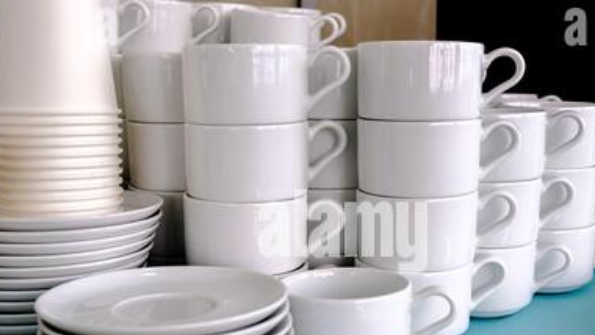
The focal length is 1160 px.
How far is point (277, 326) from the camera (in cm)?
72.7
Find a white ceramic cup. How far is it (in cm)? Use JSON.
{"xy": [357, 324], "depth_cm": 75.6}
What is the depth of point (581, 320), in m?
0.92
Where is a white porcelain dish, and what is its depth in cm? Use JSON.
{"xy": [162, 304], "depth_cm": 75.5}
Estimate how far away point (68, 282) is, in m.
0.77
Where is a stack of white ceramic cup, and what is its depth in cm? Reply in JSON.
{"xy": [426, 171], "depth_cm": 82.5}
